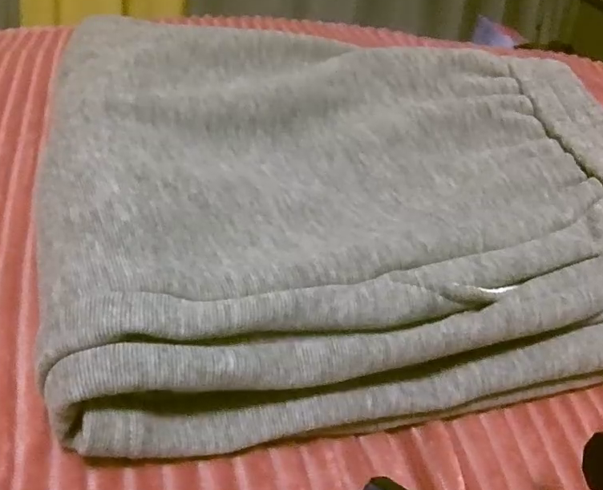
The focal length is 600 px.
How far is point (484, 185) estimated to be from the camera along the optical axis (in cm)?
27.6

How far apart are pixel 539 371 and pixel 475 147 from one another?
0.12 m

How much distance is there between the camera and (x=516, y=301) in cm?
22.4

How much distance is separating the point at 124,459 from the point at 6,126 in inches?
9.61

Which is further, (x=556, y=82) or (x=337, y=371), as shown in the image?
(x=556, y=82)

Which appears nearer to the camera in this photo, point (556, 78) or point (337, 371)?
point (337, 371)

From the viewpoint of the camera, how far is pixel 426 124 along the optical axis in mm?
301

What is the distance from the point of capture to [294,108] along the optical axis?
0.29m

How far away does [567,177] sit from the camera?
0.29 metres

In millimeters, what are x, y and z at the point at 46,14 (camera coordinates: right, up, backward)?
(-416, 418, -938)

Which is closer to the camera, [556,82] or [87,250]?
[87,250]

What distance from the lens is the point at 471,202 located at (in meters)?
0.26

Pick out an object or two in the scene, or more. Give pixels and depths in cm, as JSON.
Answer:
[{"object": "grey pants", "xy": [300, 226], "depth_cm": 23.2}]

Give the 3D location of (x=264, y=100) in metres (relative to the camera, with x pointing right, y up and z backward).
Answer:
(-0.016, 0.070, -0.288)

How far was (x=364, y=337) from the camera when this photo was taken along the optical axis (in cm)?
19.9

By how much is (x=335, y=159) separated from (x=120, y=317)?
137mm

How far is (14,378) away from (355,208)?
0.486ft

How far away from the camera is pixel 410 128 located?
29.7 cm
